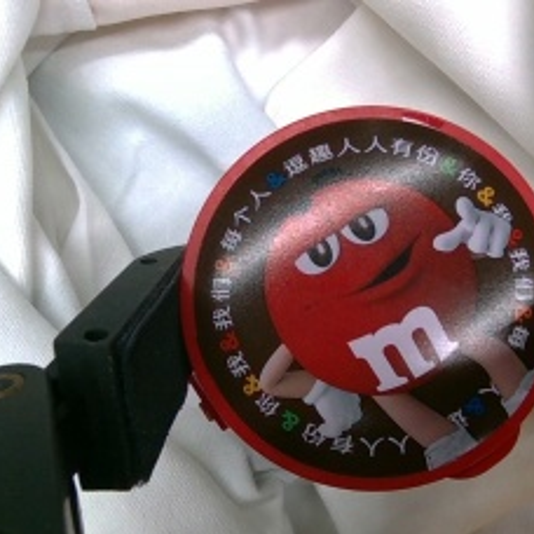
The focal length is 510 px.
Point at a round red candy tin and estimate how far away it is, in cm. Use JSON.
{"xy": [375, 307], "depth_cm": 7.7}
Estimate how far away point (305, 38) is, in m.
0.198
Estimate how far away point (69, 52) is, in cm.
19.1
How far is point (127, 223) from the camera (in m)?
0.192
